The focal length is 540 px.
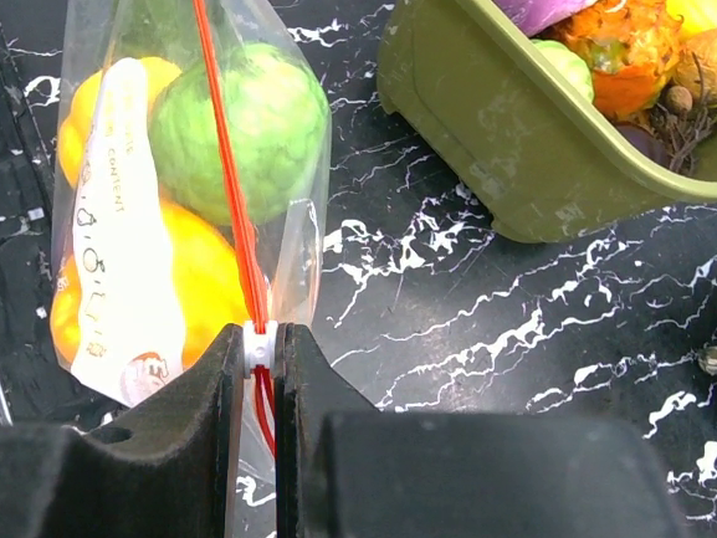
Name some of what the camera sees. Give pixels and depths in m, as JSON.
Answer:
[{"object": "food", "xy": [269, 109], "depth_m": 0.188}]

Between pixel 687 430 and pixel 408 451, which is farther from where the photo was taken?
pixel 687 430

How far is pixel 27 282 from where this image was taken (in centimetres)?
36.2

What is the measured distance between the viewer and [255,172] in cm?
18.2

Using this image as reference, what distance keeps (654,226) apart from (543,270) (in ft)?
0.427

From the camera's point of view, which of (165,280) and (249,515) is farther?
(249,515)

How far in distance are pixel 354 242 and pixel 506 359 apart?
0.155 m

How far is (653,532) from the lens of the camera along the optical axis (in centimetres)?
3.3

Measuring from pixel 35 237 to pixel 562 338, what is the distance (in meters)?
0.427

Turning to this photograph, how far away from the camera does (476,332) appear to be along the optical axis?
452 millimetres

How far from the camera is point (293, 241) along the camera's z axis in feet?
0.598

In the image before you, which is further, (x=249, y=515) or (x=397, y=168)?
(x=397, y=168)

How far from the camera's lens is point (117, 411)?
361 millimetres

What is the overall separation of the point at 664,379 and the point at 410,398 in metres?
0.231

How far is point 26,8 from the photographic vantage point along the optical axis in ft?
1.352

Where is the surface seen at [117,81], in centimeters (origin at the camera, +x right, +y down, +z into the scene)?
(-8.5, -6.6, 18.0)

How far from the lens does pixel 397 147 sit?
47.7 centimetres

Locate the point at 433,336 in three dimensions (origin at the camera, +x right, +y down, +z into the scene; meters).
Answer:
(0.058, 0.054, 0.440)
